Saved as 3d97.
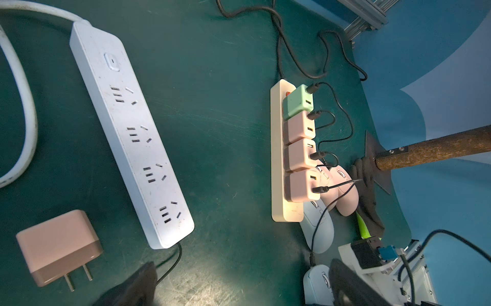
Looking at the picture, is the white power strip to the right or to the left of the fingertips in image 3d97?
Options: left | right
left
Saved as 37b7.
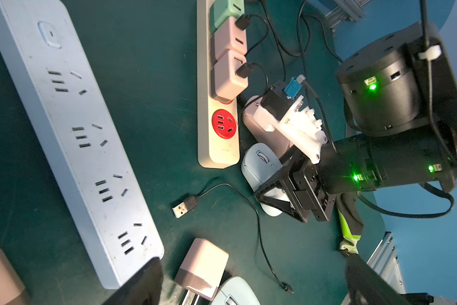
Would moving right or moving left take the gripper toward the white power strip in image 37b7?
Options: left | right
left
